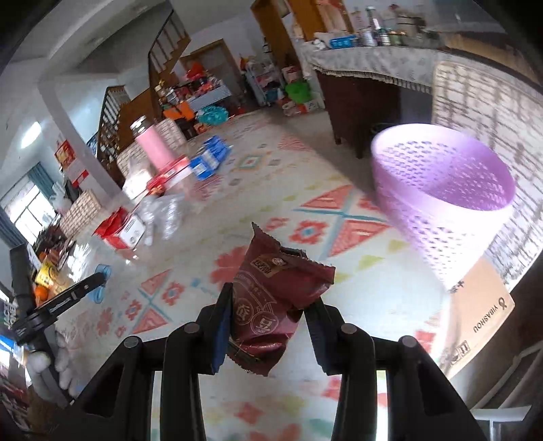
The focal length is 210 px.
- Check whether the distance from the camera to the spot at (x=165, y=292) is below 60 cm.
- yes
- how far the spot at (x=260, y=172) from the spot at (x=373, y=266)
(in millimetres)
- 228 mm
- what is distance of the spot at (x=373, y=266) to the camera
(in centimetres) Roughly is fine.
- 16 cm
